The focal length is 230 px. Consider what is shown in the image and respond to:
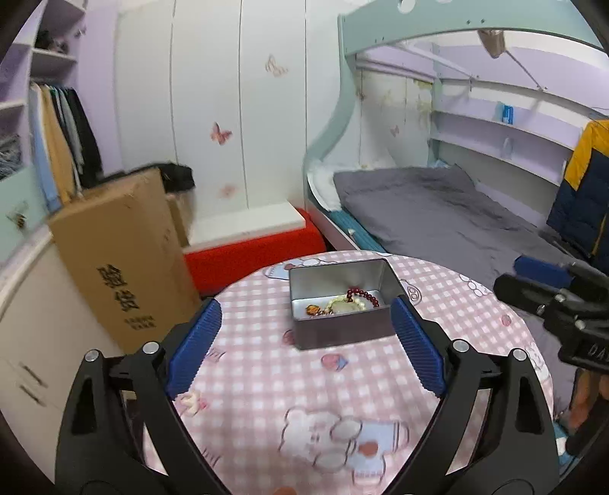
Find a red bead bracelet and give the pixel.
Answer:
[364, 293]

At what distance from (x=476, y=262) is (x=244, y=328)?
82.8 cm

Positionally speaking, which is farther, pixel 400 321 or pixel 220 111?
pixel 220 111

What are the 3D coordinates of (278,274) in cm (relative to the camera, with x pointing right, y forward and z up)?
(-4.9, 41.0, -7.0)

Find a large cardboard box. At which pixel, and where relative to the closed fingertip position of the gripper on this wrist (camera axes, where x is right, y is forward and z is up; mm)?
[122,263], offset (-630, 490, -64)

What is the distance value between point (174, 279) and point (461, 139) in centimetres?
201.4

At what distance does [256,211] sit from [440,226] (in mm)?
1031

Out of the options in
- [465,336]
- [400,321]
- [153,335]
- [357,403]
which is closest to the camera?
[400,321]

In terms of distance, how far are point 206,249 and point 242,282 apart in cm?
84.6

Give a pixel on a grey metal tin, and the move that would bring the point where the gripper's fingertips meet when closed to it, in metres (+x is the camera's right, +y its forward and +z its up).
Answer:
[343,335], offset (0.045, 0.138, -0.089)

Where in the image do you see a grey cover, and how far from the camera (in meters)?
[438,213], 1.031 meters

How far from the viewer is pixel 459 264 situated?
72.4 centimetres

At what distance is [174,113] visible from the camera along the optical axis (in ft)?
3.373

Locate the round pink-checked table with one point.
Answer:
[305, 381]

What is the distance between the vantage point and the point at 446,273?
39.2cm

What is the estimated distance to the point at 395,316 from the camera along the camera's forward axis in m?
0.105

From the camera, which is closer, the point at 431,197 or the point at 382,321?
the point at 382,321

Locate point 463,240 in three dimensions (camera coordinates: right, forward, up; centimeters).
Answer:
(66.0, 83.1, -2.6)

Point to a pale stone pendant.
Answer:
[345,307]

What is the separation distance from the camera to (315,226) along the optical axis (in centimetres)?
133.7

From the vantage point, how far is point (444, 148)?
5.464 ft

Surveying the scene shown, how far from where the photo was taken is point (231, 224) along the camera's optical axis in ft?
4.201

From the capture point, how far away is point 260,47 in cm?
100.9
